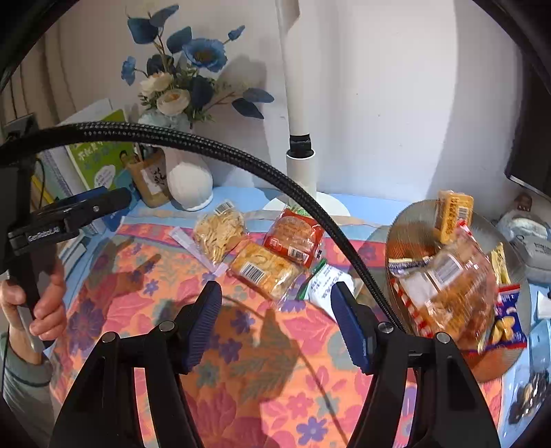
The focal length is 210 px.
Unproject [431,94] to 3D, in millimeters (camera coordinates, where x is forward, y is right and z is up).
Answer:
(219, 260, 225)

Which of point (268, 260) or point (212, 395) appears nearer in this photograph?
point (212, 395)

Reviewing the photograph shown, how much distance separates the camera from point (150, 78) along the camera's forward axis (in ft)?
0.760

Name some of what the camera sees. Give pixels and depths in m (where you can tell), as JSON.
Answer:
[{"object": "wooden bowl", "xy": [413, 237]}, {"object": "white pack", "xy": [327, 281], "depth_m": 0.247}, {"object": "red pack", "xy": [294, 234], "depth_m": 0.276}, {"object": "yellow pack", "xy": [265, 267], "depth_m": 0.256}]

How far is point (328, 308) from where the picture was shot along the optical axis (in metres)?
0.231

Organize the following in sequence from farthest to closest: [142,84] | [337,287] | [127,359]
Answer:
1. [142,84]
2. [337,287]
3. [127,359]

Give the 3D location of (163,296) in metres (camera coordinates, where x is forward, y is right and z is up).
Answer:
(0.274, -0.165, -0.098)

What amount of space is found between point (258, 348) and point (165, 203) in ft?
1.318

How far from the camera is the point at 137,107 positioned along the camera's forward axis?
1.202 feet

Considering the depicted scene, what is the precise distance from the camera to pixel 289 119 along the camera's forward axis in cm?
27.4

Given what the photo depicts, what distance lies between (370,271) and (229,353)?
0.209 m

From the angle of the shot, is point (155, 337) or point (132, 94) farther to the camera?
point (132, 94)

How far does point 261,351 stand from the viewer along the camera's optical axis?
0.213 metres

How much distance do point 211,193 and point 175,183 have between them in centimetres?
8.7

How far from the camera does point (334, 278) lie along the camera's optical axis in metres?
0.248

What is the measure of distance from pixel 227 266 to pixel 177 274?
83 mm

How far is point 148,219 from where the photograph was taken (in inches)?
15.69

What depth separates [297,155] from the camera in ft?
1.011
